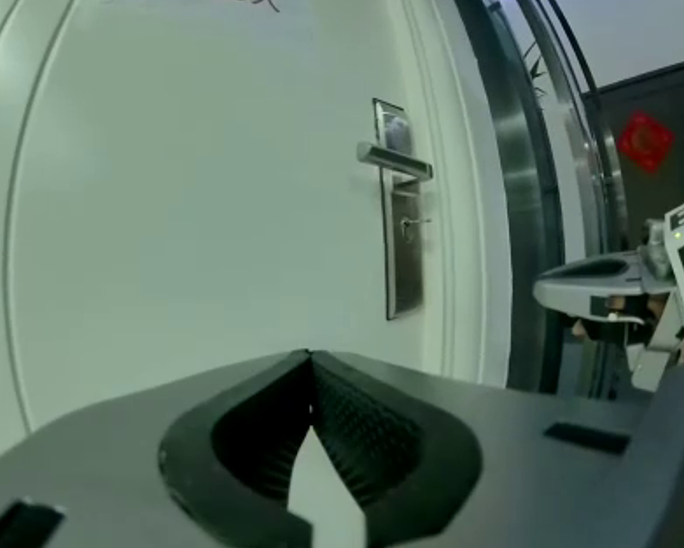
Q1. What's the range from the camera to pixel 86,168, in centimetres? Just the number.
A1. 16.8

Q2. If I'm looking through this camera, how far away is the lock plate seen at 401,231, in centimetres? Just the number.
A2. 38.8

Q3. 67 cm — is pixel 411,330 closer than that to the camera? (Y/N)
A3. Y

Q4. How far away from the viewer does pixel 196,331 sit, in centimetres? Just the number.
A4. 24.5

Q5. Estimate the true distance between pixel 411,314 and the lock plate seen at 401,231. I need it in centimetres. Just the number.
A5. 13.1

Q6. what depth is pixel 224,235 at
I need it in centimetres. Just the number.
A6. 25.4

